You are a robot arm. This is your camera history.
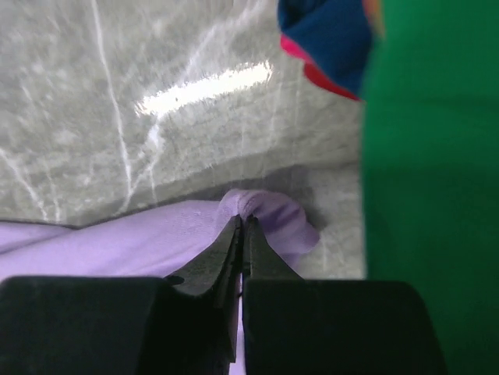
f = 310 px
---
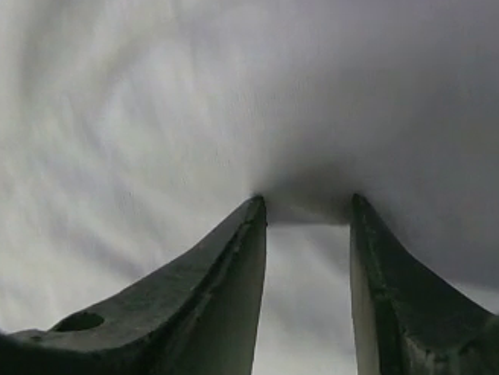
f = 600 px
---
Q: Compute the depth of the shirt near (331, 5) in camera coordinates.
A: 12.5 centimetres
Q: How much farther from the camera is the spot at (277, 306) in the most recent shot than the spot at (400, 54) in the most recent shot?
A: 5.4 centimetres
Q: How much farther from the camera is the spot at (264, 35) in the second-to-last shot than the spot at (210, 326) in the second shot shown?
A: 7.1 centimetres
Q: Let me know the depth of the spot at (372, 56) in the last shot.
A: 12.7 centimetres
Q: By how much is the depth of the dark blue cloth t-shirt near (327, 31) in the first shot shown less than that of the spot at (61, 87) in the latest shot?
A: 6.6 centimetres
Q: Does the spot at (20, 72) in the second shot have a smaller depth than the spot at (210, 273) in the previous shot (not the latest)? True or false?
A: false
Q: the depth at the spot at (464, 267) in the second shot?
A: 14.9 centimetres
